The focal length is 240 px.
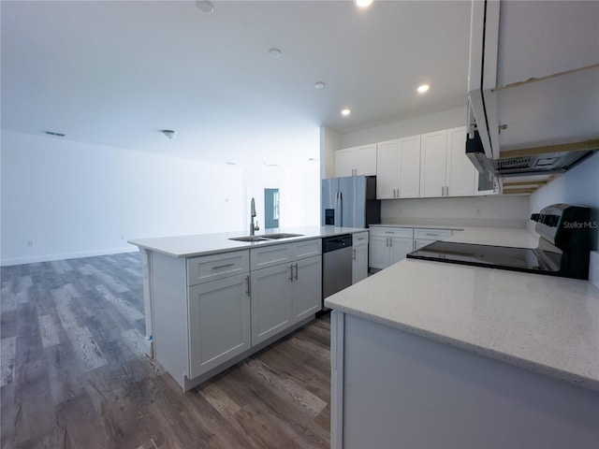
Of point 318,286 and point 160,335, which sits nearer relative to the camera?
point 160,335

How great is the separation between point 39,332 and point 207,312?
81.4 inches

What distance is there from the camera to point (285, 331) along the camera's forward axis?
88.7 inches

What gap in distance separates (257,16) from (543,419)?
2767 millimetres

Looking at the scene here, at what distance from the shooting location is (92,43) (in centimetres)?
234

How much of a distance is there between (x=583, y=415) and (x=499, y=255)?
3.34 ft

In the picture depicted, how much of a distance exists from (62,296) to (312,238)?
3.52 metres

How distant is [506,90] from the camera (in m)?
0.55

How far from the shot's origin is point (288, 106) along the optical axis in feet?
12.5

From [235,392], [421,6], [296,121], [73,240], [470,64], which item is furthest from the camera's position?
[73,240]

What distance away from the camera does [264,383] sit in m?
1.66

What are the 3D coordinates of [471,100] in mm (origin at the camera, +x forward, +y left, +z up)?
(564, -401, 290)

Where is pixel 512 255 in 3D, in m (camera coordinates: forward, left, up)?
(1.29, -1.13, -0.17)

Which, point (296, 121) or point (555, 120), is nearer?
point (555, 120)

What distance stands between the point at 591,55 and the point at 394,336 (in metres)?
0.71

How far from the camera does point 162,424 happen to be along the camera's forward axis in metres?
1.34

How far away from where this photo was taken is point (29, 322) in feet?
8.28

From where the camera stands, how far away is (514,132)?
2.70 ft

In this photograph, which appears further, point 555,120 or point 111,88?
point 111,88

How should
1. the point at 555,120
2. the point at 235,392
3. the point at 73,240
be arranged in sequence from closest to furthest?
the point at 555,120 → the point at 235,392 → the point at 73,240

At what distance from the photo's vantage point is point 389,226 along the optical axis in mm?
3943

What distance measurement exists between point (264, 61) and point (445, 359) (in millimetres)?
3048

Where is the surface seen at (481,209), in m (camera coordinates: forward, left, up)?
(3.73, -2.81, 0.24)
